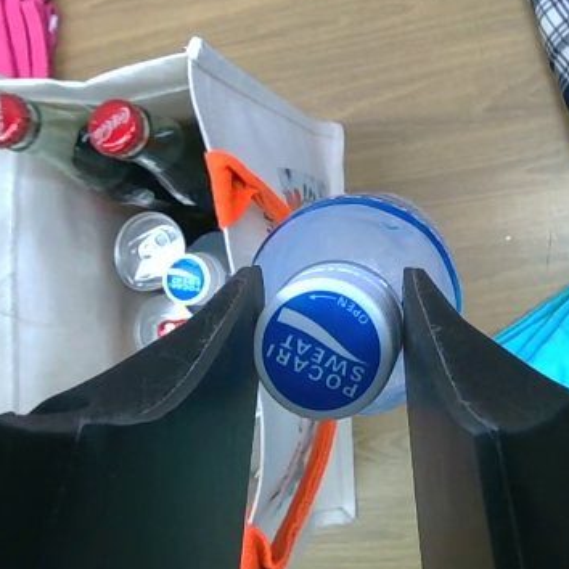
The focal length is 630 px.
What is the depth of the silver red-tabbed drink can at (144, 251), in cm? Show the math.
Real size ≈ 5.6 cm
Opposite edges: (124, 282), (168, 217)
Size in pixels = sqrt((168 - 124)^2 + (282 - 217)^2) = 78 px
Distance from the camera = focal length * real size / size in pixels = 630 * 5.6 / 78 = 45.2 cm
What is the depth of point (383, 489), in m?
0.527
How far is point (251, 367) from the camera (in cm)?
12.2
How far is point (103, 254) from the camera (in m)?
0.444
